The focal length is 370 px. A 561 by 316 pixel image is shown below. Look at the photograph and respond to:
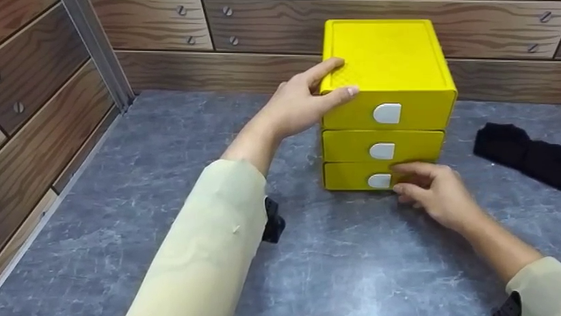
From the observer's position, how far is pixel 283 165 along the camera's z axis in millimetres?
712

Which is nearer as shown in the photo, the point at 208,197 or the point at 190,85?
the point at 208,197

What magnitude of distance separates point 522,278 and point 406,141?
0.763 feet

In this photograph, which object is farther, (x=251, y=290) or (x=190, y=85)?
(x=190, y=85)

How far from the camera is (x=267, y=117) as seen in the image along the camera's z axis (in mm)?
455

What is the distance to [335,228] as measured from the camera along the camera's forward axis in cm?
60.9

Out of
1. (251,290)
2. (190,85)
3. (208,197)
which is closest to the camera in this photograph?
(208,197)

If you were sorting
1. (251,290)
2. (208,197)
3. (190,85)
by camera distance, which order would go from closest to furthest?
(208,197) → (251,290) → (190,85)

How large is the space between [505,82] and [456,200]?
40.3cm

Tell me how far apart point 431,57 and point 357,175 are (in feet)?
0.731

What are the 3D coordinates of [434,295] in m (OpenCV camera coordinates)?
(0.219, 0.196, 0.517)

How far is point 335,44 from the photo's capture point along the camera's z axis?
1.888 feet

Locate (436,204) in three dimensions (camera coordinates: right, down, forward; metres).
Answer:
(0.223, 0.068, 0.514)

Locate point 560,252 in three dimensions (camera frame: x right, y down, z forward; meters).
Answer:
(0.430, 0.147, 0.533)

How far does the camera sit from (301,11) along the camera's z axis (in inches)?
27.90

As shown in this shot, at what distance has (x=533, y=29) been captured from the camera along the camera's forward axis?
646 mm

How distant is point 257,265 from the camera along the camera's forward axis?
1.916 ft

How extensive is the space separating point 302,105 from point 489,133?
16.92 inches

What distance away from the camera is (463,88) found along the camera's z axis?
30.11 inches

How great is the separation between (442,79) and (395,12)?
253 millimetres

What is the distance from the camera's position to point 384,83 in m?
0.498

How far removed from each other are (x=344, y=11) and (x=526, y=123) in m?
0.446
